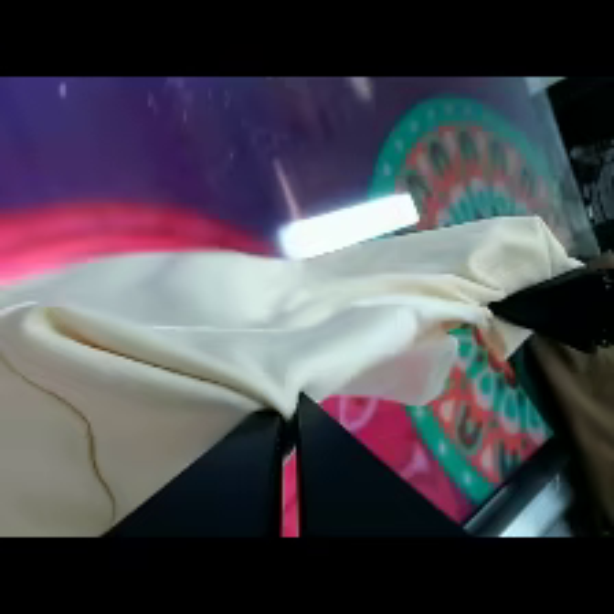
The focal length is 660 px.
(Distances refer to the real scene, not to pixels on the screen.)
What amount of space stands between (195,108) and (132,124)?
6.9cm

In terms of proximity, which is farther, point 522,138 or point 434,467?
point 522,138

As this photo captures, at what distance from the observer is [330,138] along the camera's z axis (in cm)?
70.9

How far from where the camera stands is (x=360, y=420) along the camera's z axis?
25.70 inches

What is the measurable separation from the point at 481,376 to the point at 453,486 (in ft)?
0.469

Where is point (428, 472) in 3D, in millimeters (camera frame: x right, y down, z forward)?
(152, 165, 699)

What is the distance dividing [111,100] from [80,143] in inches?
2.04

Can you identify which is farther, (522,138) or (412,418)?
(522,138)

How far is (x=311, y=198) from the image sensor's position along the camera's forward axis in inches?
26.80

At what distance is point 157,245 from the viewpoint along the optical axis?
0.549 metres

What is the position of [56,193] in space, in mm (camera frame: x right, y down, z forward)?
(-175, -94, 501)

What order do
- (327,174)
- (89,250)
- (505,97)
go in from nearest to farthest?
(89,250) < (327,174) < (505,97)

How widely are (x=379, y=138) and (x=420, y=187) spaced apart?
8.3 cm

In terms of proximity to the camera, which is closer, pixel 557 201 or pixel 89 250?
pixel 89 250

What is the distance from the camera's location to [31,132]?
49.9cm

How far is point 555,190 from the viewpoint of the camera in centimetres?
102.5

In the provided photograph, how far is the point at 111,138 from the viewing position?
1.770 feet

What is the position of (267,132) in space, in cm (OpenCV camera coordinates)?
(-1.9, -18.2, 65.1)

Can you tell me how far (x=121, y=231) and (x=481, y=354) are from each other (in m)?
0.468

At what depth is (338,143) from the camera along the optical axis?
0.718 meters

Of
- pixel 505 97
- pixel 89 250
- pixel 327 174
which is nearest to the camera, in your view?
pixel 89 250

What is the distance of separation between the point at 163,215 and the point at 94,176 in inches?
2.54

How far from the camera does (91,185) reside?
20.52 inches
